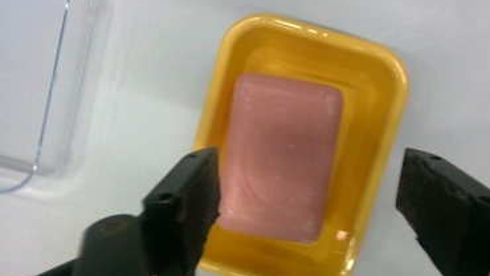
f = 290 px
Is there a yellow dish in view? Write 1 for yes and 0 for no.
1
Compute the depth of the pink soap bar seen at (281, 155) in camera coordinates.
Around 13.3 cm.
